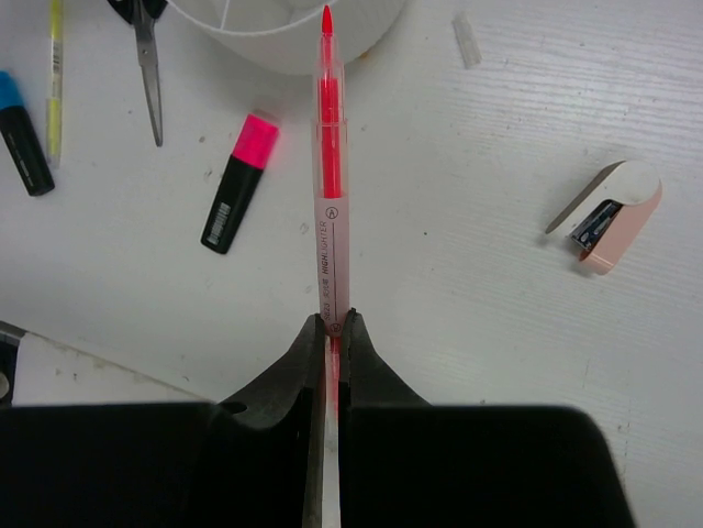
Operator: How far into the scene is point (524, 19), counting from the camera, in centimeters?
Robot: roughly 27 centimeters
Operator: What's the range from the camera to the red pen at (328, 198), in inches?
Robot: roughly 5 inches
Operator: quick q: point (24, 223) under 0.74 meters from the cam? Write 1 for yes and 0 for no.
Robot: 1
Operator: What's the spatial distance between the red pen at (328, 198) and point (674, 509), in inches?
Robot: roughly 13 inches
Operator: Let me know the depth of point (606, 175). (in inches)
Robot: roughly 10 inches
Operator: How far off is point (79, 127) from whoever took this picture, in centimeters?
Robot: roughly 36 centimeters
